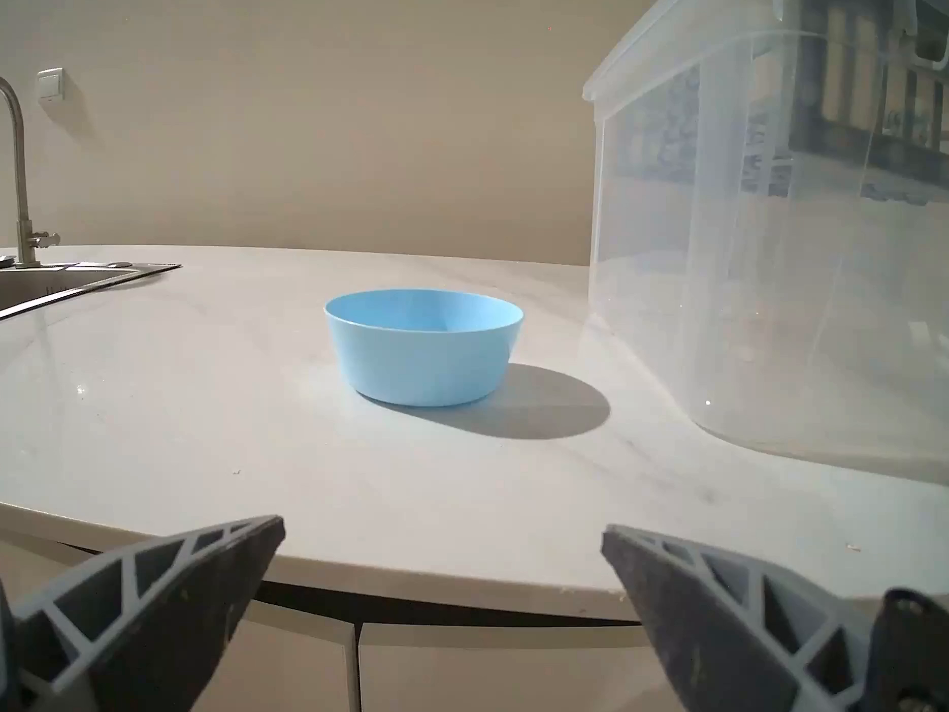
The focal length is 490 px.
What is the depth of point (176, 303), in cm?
49.2
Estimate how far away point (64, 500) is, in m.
0.173
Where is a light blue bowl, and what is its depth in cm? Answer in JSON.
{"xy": [413, 346], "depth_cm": 24.6}
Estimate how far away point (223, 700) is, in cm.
16.4
